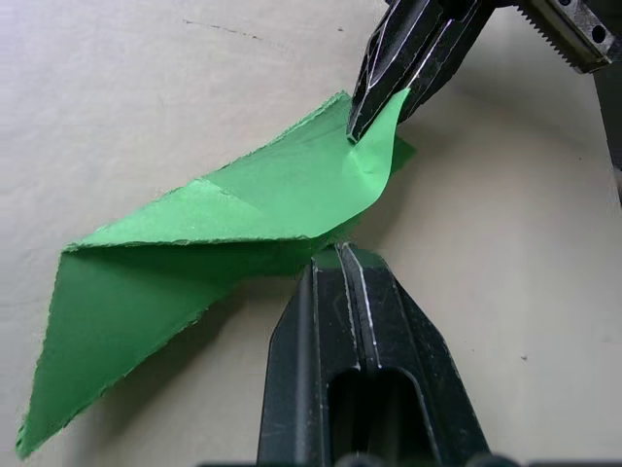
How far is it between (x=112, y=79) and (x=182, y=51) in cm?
3.0

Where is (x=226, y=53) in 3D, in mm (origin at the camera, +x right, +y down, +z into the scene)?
(-34, -73, 155)

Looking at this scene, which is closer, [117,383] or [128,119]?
[117,383]

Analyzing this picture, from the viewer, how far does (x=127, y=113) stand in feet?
0.429

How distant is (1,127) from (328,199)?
10.4 centimetres

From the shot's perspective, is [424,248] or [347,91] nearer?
[424,248]

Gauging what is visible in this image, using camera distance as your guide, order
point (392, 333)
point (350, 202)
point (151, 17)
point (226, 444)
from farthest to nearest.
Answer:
point (151, 17) → point (350, 202) → point (226, 444) → point (392, 333)

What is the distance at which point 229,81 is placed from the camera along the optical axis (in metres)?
0.148

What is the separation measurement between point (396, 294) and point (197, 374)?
55mm

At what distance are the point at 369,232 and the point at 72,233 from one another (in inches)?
3.51

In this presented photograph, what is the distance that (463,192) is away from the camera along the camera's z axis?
148mm

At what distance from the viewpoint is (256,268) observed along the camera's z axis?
102 mm

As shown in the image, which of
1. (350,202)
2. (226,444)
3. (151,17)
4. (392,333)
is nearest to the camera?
(392,333)

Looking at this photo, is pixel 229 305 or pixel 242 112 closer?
pixel 229 305

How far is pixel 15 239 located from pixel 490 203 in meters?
0.158

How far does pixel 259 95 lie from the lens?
148 millimetres

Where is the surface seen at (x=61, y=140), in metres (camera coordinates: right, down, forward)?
(-0.080, -0.029, 0.120)

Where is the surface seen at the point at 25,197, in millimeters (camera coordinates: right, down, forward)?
(-82, -10, 109)

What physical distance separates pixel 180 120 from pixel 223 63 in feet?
0.112

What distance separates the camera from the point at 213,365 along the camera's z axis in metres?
0.095

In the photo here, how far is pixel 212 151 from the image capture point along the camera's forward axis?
13.1 centimetres

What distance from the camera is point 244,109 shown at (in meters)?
0.144

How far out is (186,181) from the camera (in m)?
0.123
